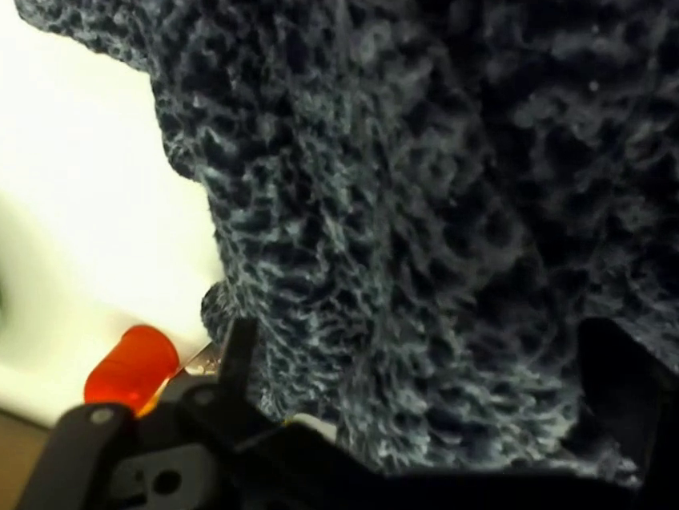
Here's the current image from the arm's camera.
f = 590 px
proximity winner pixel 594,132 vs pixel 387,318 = pixel 594,132
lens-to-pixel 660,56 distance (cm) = 13
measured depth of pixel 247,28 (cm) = 19
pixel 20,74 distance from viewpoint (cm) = 33
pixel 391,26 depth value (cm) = 12
